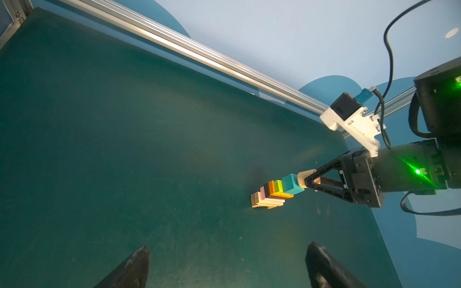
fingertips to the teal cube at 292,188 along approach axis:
19.7 centimetres
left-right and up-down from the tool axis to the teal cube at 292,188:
13.1 centimetres right and 10.6 centimetres down
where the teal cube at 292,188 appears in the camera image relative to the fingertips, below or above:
above
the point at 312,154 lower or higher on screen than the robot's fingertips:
higher
